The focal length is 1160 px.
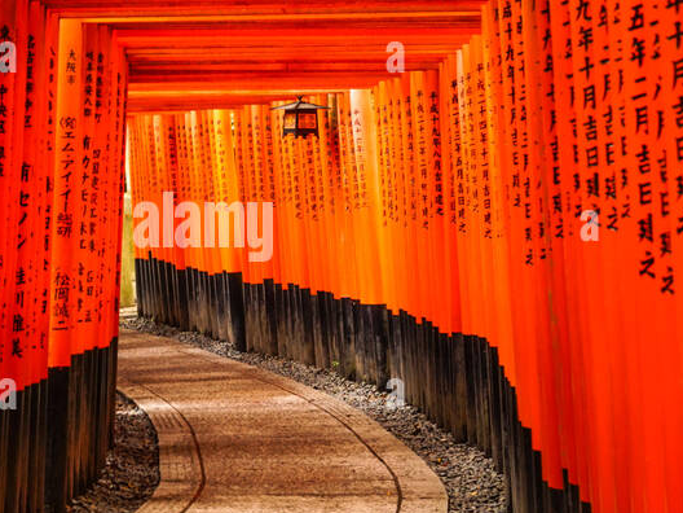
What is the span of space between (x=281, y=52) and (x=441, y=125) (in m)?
1.79

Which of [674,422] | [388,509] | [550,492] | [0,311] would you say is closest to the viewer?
[674,422]

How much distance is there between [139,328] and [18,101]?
15.7 m

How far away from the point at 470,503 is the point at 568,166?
4.65 meters

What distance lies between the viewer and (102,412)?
10604 millimetres

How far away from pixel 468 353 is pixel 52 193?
417 centimetres

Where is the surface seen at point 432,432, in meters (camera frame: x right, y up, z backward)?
(0.94, -1.83, -12.28)

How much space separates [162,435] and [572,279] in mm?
7504

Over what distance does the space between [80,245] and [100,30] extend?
185 centimetres

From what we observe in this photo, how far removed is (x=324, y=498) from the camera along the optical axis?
9196 millimetres

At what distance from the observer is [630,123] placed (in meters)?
4.23

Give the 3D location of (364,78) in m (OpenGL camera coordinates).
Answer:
(0.23, 1.92, -12.73)

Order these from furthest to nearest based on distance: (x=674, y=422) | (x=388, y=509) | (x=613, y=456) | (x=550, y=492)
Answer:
(x=388, y=509) > (x=550, y=492) > (x=613, y=456) > (x=674, y=422)

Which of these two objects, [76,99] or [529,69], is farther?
[76,99]

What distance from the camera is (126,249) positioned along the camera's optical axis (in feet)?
85.9

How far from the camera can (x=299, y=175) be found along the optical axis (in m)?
16.8

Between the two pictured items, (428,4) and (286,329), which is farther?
(286,329)

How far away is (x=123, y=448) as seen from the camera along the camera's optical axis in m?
11.4

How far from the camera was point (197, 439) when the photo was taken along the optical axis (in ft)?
38.2

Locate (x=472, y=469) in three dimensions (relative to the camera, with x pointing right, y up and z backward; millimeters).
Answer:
(1147, -1887, -10438)

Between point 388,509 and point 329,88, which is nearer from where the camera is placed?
point 388,509

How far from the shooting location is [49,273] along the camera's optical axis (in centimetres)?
867

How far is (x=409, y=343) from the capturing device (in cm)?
1330
